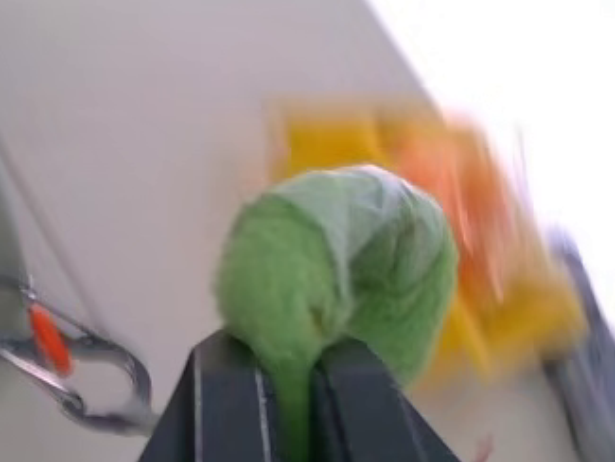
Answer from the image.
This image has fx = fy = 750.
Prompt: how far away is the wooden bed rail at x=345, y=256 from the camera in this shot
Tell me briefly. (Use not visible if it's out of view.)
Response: not visible

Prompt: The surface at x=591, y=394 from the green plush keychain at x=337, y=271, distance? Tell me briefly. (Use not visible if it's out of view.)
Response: Best guess: 17.5 inches.

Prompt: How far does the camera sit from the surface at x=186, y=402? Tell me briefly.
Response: The depth is 2.8 inches.

